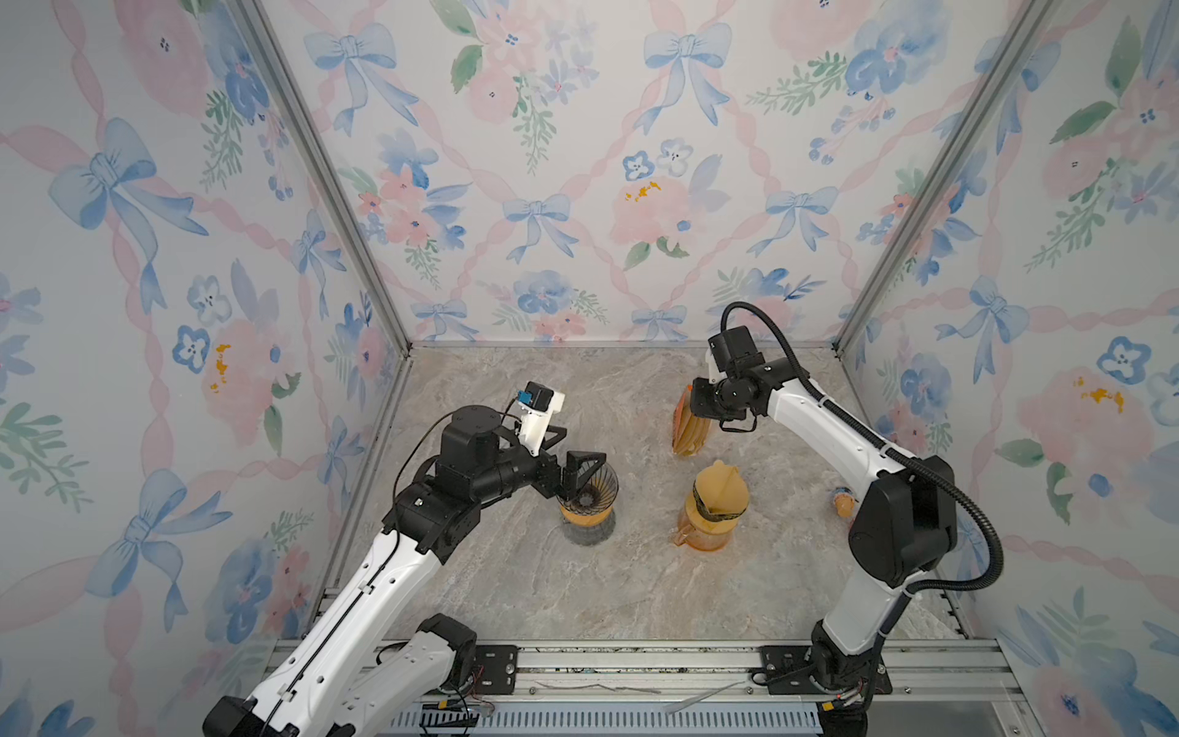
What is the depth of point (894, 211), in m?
1.00
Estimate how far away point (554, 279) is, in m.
1.14
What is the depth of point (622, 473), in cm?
100.0
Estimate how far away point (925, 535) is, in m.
0.49
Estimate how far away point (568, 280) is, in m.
1.14
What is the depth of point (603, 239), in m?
1.06
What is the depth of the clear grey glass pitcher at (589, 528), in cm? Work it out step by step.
Edge pixels: (564, 532), (614, 525)
Actual size ≈ 9.6 cm
Apparent size = √((614 - 564)² + (532 - 525)²) = 50 px
Focal length ≈ 460 px
Depth = focal length × actual size / apparent size = 460 × 9.6 / 50 = 88.3 cm
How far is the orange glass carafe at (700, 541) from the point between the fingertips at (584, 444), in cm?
36.4
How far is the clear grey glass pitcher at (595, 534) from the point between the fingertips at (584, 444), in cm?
25.1
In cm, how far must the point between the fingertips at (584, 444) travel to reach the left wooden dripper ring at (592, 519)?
18.9
